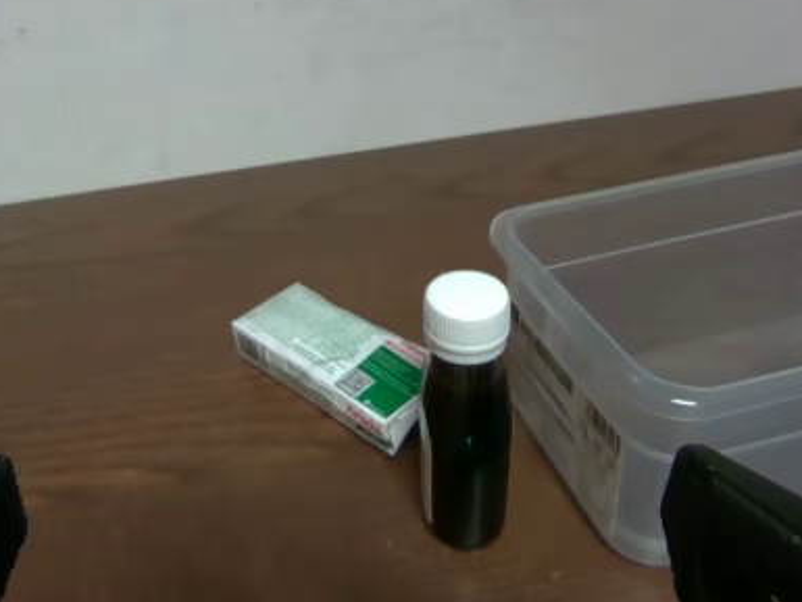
The span of the white plastic cap near <467, 303> from edge to edge is 2.8 cm.
Looking through the camera, the white plastic cap near <467, 303> is about 22.8 cm away.
